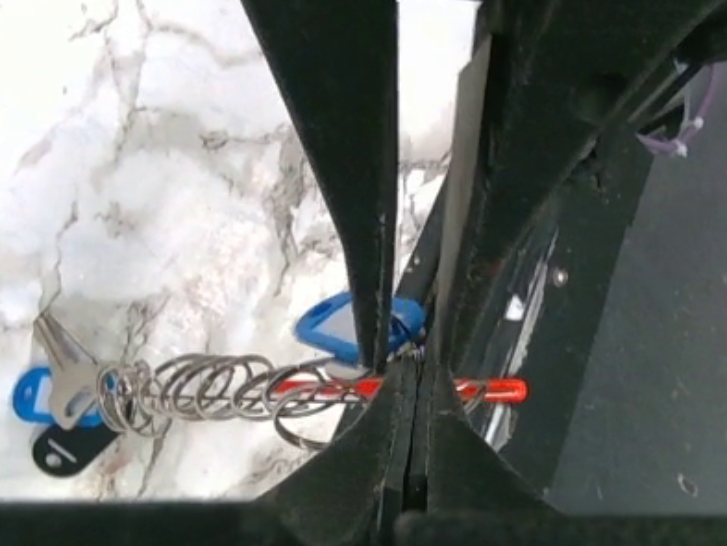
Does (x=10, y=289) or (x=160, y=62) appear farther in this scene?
(x=160, y=62)

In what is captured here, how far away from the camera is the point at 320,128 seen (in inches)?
4.19

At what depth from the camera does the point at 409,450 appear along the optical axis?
0.097 meters

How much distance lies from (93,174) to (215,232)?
0.058 meters

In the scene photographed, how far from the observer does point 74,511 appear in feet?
0.116

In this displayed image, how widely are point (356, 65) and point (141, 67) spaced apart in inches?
11.14

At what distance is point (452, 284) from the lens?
0.446 ft

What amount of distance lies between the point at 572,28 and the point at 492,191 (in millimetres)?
34

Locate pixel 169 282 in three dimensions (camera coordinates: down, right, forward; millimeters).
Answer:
(4, -88, 345)

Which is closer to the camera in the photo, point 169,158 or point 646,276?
point 169,158

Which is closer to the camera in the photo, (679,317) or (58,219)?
(58,219)

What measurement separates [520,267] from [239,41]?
8.29 inches

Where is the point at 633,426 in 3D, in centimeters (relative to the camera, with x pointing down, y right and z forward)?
(10.8, 19.0, 48.9)

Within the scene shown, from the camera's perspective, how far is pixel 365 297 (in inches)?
5.38

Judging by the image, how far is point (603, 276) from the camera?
48.9 centimetres

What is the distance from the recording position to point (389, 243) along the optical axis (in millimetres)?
126

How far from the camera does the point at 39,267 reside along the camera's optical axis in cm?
31.9

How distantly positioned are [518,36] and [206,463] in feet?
0.962

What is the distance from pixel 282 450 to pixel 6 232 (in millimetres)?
155

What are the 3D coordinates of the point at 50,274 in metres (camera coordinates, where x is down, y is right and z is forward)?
(0.001, -0.130, 0.321)

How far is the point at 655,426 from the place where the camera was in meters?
0.500

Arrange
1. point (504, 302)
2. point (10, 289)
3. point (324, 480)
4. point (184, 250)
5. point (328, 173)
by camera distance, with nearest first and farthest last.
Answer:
point (324, 480) → point (328, 173) → point (10, 289) → point (184, 250) → point (504, 302)

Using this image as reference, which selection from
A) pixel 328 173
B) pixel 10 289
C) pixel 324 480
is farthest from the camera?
pixel 10 289
